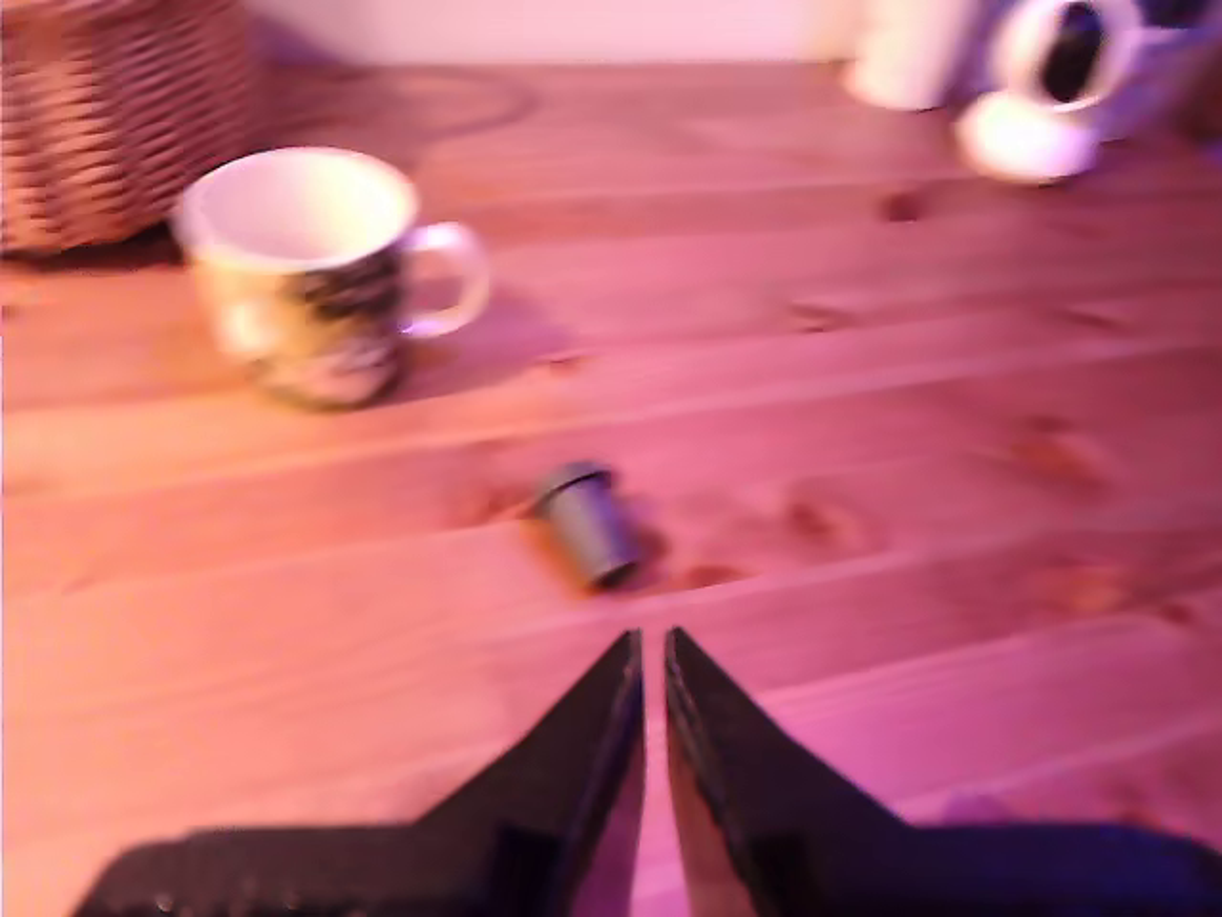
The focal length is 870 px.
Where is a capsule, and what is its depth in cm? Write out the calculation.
Location: (587, 520)
Edge pixels: (560, 547), (621, 504)
Size in pixels = sqrt((621 - 560)^2 + (547 - 504)^2) = 75 px
True size ≈ 2.7 cm
Distance from the camera = focal length * true size / size in pixels = 870 * 2.7 / 75 = 31.3 cm
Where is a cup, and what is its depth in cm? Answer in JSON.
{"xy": [312, 272], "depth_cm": 30.5}
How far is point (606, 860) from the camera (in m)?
0.10
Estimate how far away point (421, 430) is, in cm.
36.4
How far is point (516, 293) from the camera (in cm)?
43.6
